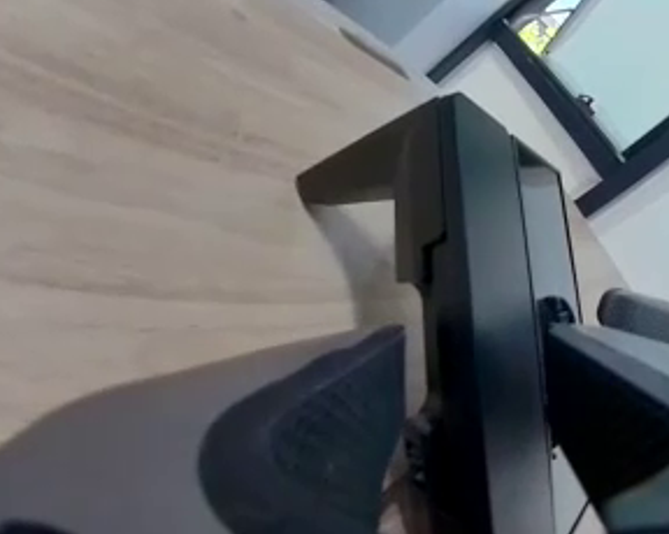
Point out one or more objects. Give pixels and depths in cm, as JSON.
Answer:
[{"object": "black handset", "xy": [482, 358], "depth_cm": 9.5}]

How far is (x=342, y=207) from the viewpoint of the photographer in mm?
197

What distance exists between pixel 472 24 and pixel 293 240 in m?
1.436

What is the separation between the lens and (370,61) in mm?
342

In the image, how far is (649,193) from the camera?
78.1 cm

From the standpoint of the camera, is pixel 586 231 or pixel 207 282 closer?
pixel 207 282

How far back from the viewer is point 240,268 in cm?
14.4

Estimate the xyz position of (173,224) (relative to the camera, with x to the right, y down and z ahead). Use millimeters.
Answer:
(-59, -13, 134)

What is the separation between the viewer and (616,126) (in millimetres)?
951

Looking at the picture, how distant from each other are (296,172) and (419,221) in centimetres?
9.5

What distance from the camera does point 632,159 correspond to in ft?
2.436

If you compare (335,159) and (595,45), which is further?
(595,45)

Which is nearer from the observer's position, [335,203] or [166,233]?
[166,233]

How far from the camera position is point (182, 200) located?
14.0cm

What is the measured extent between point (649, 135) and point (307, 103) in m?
1.078

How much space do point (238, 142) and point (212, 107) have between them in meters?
0.023

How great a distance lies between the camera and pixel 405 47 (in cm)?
118.2

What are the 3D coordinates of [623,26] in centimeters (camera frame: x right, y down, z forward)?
(108.2, -91.2, 82.0)
